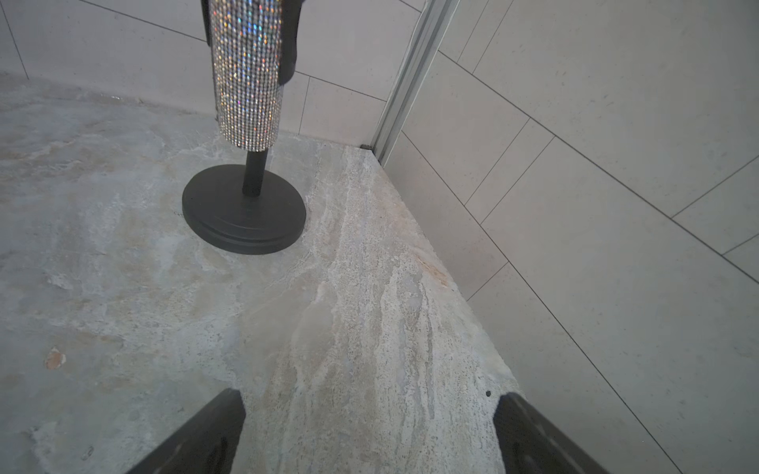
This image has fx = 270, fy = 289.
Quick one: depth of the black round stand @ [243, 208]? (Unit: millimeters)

256 millimeters

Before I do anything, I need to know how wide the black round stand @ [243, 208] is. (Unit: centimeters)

11.0 centimeters

